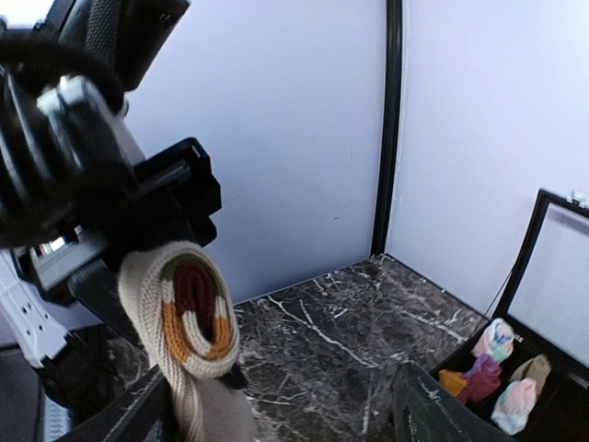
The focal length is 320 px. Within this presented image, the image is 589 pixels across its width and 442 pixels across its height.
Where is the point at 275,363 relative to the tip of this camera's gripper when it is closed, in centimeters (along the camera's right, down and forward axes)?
(-1.8, 18.9, 40.8)

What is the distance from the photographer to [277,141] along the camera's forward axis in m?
0.62

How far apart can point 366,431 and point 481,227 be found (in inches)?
18.27

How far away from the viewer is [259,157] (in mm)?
614

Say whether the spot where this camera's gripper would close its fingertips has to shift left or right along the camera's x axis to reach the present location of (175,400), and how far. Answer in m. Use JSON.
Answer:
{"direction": "left", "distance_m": 0.034}

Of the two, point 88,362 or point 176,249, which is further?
point 88,362

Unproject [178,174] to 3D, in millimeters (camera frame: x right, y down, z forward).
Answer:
(-46, -20, 128)

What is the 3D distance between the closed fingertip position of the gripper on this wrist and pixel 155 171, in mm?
97

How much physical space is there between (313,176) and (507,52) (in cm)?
49.0

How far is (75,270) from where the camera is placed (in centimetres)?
10.1

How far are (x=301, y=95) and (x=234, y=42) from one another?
0.579 ft

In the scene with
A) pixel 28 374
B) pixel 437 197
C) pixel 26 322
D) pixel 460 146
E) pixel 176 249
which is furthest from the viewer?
pixel 437 197

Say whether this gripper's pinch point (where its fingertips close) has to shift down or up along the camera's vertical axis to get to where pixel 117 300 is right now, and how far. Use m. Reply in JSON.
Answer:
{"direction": "up", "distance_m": 0.022}

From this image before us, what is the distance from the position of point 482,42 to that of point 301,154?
17.85 inches

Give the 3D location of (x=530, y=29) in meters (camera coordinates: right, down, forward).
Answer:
(0.438, -0.343, 0.372)

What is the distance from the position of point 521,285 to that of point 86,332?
32.88 inches

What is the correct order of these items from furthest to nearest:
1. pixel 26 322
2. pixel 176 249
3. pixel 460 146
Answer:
1. pixel 460 146
2. pixel 26 322
3. pixel 176 249

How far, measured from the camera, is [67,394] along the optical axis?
11.57 inches

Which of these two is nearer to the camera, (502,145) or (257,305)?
(502,145)

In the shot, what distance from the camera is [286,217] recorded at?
694 millimetres

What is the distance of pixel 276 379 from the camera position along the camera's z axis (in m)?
0.47

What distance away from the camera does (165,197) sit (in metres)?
0.12

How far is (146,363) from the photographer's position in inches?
18.97

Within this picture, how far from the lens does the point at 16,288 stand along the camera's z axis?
0.909ft

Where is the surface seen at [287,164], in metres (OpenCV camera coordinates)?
(0.004, -0.119, 0.650)

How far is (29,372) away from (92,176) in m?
0.64

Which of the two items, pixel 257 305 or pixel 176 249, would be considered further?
pixel 257 305
